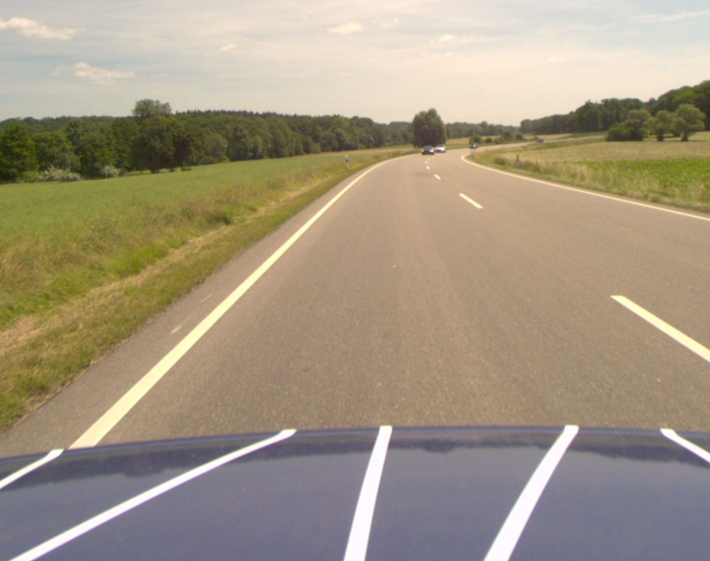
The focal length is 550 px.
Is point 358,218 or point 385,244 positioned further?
point 358,218

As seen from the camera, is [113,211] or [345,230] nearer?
[345,230]

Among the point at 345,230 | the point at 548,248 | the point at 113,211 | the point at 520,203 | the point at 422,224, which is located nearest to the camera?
the point at 548,248

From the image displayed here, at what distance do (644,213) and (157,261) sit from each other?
1048 centimetres

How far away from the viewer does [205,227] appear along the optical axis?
44.6ft

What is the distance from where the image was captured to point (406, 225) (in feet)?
37.3

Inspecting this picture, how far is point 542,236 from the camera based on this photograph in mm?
9692

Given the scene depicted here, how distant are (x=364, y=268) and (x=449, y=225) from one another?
4022mm

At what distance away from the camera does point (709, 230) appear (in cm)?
984

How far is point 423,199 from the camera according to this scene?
16.5 m

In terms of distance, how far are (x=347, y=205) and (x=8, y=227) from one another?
367 inches

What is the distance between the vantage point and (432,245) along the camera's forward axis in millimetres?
9281

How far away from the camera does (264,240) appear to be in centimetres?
1009

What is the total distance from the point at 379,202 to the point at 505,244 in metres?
7.35

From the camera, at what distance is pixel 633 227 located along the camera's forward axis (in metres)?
10.5

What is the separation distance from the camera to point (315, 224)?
39.3ft

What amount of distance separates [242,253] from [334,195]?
32.4ft

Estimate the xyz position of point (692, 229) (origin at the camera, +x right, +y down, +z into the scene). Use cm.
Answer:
(633, -91, 999)

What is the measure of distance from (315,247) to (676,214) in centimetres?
849

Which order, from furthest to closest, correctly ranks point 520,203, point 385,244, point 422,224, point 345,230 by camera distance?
point 520,203 > point 422,224 > point 345,230 > point 385,244

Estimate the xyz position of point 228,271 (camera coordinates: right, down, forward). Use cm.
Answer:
(-173, -15, 785)

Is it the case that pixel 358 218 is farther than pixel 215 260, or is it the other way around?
pixel 358 218

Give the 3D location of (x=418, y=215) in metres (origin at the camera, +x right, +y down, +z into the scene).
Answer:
(1.53, -1.56, 13.13)
